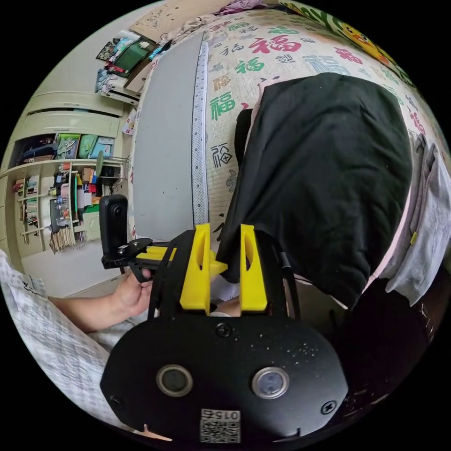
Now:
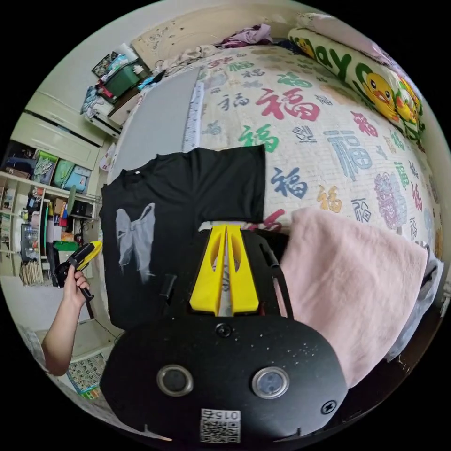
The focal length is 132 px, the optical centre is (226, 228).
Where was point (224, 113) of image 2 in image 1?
[224, 57]
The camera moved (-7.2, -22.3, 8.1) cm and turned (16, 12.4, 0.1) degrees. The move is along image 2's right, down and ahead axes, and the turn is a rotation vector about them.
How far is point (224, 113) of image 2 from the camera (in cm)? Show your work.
Same point in image 1: (224, 57)
Lens distortion: too large to triangulate
Depth ≈ 32.7 cm
